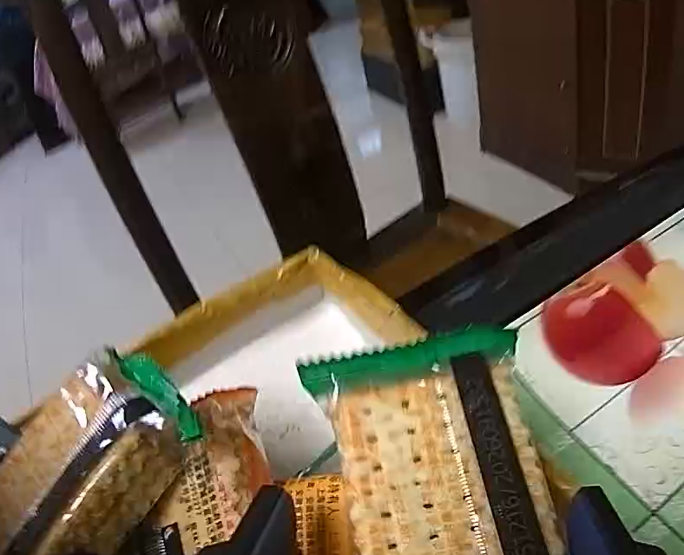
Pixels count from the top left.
1. How far does the point at (56, 216) lie from the point of view of this shot? Give it in m. Roughly is fine.
2.3
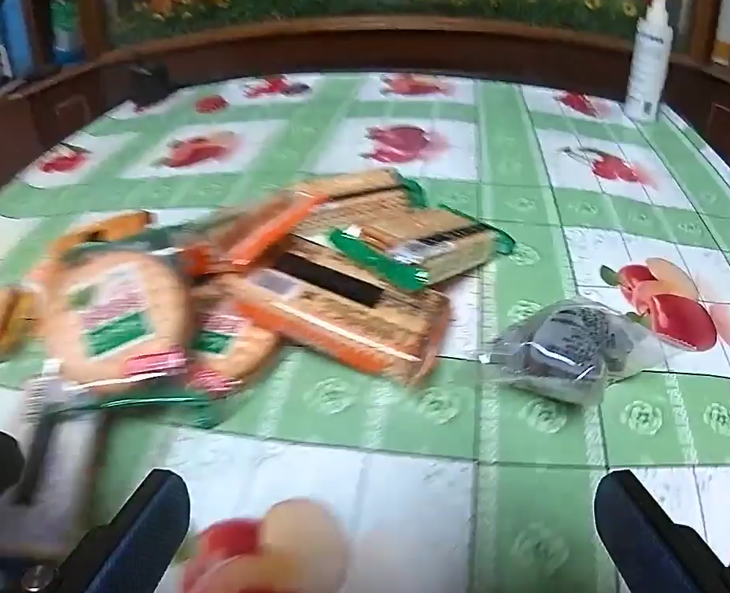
2. How far does the point at (352, 202) lie from the point of view of this shot? Give it in m. Roughly is fine.
0.3
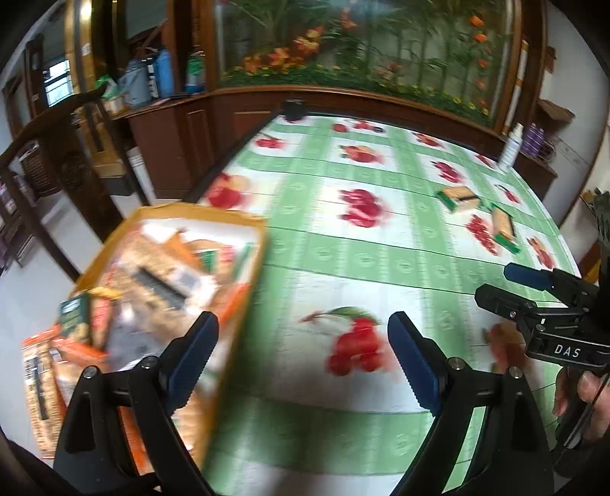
3. How far does the point at (478, 222) lie from the point of view of this shot? Give it in m. Roughly is fine.
0.3
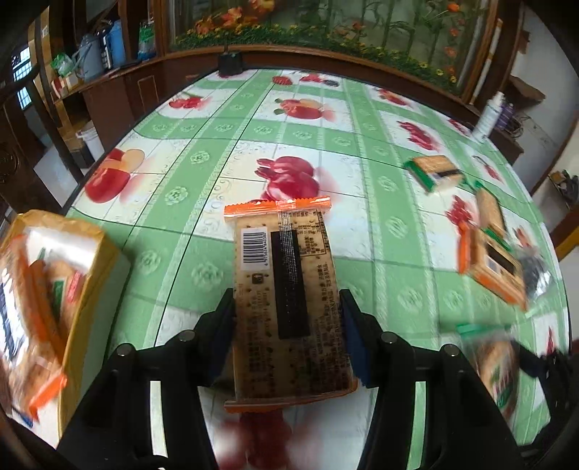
4. How far does the point at (285, 182) lie from the point of view of this shot? Give it in m. Roughly is fine.
0.2
